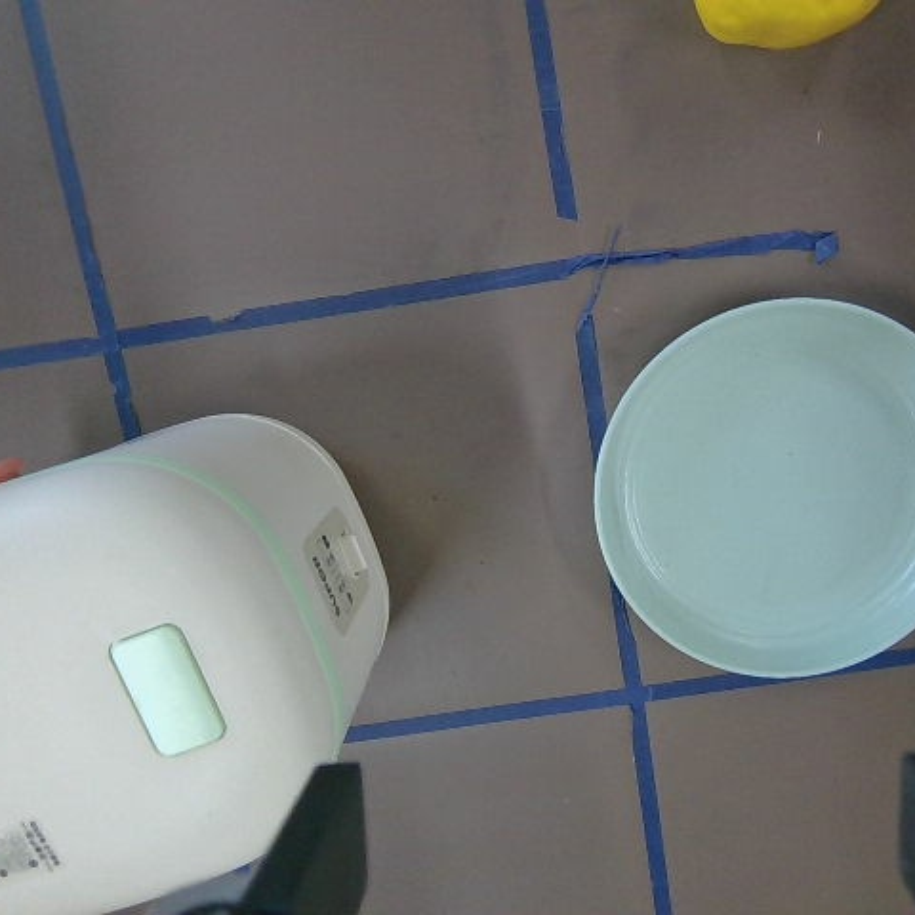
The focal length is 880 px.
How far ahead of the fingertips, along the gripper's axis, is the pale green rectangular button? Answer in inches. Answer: 5 in.
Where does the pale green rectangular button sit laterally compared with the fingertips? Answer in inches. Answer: Left: 6 in.
